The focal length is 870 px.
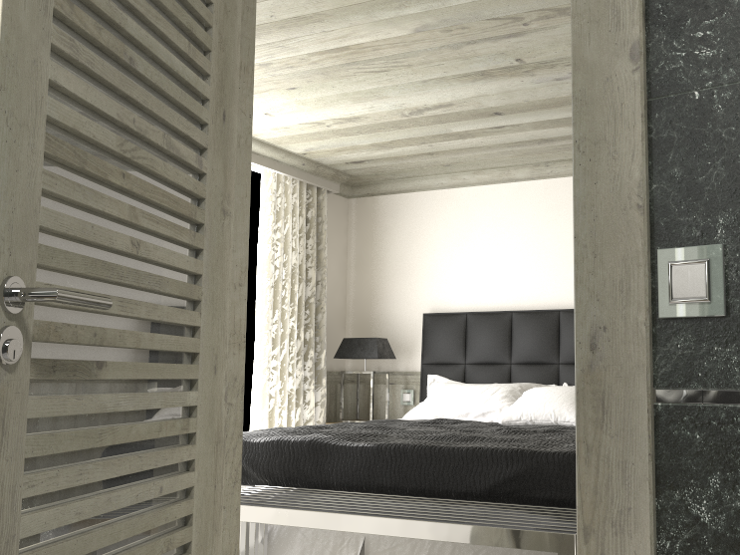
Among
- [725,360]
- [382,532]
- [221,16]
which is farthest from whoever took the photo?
[382,532]

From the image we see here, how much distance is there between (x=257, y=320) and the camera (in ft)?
21.8

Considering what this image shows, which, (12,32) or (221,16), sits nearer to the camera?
(12,32)

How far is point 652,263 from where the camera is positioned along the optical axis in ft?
5.21

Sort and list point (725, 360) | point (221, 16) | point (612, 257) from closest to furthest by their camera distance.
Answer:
point (725, 360) → point (612, 257) → point (221, 16)

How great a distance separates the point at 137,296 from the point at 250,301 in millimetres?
4905

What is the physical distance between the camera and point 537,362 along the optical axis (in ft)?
21.9

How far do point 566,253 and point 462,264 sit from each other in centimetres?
91

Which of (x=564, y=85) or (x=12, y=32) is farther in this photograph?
(x=564, y=85)

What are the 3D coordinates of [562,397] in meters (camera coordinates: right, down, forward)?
(1.27, 0.79, 5.68)

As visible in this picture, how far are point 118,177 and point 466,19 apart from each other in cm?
269

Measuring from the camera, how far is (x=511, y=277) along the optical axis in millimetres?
6992

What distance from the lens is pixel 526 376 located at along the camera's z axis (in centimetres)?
667

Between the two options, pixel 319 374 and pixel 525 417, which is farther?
pixel 319 374

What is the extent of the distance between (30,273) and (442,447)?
108 inches

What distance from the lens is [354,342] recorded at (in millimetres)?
7202

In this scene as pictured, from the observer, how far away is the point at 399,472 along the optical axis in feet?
13.3

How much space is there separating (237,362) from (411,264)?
5063 mm

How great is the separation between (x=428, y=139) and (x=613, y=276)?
472 centimetres

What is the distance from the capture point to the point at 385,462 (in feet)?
13.5

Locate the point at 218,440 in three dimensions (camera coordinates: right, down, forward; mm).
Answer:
(-398, 434, 2362)

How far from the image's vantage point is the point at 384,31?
430cm

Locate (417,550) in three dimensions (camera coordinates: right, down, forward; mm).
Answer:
(218, 1233, 3935)
